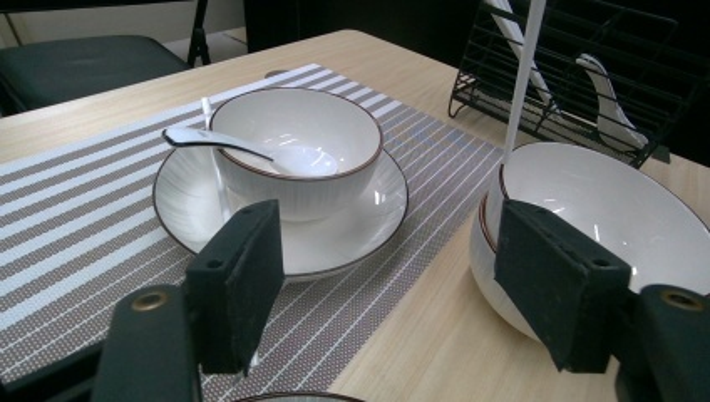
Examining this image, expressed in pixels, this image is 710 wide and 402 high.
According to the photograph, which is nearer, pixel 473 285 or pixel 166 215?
pixel 166 215

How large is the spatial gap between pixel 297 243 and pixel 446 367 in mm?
124

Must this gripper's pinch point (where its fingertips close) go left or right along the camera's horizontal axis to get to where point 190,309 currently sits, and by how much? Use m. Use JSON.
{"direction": "left", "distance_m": 0.040}

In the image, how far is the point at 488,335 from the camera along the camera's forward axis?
23.2 cm

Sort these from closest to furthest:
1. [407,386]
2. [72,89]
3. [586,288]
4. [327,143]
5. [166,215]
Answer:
[586,288]
[407,386]
[166,215]
[327,143]
[72,89]

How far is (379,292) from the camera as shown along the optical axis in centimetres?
24.4

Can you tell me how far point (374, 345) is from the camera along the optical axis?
21.5cm

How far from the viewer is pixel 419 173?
35.1 centimetres

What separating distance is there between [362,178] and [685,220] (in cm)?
18.7

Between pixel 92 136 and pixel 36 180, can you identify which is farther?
pixel 92 136

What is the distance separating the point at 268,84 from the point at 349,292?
1.001 ft

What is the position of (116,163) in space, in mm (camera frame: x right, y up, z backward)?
(-199, 31, -301)

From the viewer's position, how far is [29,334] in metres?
0.192

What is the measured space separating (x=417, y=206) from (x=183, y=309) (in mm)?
268

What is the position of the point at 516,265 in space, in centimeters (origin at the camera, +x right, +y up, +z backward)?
(4.0, -1.6, -8.9)

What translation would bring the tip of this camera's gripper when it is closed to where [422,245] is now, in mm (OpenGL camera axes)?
(42, -27, -169)

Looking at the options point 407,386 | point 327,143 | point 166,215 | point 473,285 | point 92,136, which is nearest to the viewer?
point 407,386

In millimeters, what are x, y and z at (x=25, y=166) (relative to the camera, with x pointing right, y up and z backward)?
(-260, 27, -284)

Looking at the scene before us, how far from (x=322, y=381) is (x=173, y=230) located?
126 mm

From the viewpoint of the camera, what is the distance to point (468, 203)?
328 mm

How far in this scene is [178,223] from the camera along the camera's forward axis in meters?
0.238

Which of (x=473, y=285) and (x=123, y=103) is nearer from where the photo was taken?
(x=473, y=285)

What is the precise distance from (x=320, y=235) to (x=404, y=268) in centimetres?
6.5

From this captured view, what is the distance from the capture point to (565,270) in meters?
0.071

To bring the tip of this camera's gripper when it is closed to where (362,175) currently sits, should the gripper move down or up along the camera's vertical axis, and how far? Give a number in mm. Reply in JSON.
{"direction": "up", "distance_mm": 23}

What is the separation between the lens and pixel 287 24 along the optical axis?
57.21 inches

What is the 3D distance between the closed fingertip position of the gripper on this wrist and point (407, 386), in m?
0.131
